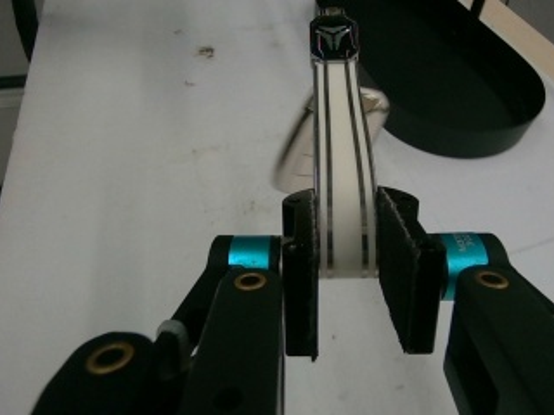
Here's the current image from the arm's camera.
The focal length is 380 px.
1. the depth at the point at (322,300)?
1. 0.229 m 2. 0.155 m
1.
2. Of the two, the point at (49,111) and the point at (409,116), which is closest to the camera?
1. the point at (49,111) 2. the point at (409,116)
2.
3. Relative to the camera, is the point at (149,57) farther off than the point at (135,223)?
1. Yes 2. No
1.
